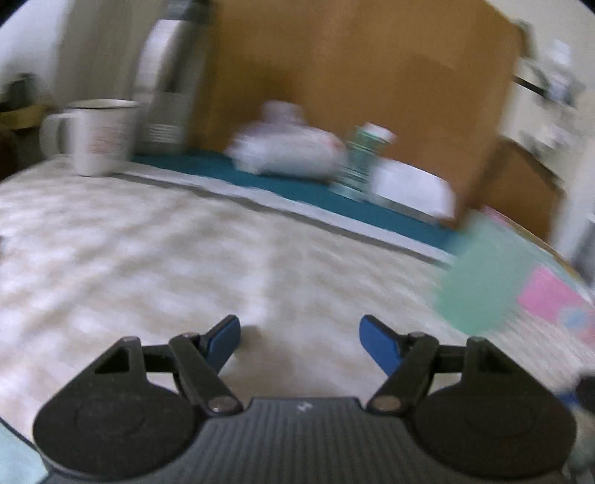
Q: What distance separates the flat white box at [413, 185] from the teal strip at [297, 185]?
[A] 0.201 m [B] 0.099 m [C] 0.410 m [D] 0.048 m
A: A
Q: What distance separates the white mug at [97, 135] from the counter at [148, 268]?
[A] 0.186 m [B] 0.358 m [C] 0.687 m [D] 1.320 m
A: A
Q: What distance separates pixel [289, 135] from the white lid at [377, 131]?
[A] 0.138 m [B] 0.022 m [C] 0.040 m [D] 0.075 m
A: A
Q: What distance separates pixel [252, 231] from the brown board at [353, 75]?
[A] 0.378 m [B] 0.818 m
A: A
